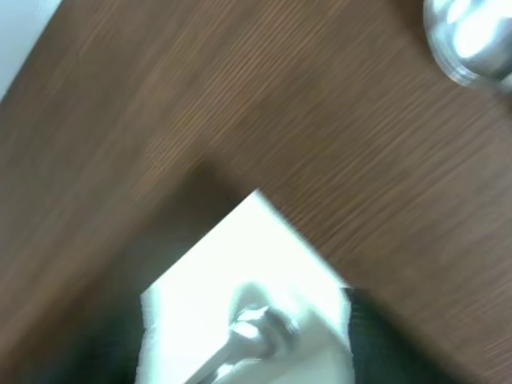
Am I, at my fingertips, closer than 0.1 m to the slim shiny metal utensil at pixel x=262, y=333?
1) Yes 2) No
2
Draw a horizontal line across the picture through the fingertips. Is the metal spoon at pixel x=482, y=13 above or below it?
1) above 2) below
1
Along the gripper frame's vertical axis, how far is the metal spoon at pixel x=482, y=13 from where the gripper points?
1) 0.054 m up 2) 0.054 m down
1
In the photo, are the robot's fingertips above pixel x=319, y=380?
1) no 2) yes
2
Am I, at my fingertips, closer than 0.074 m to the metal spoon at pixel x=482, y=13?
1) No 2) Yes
1
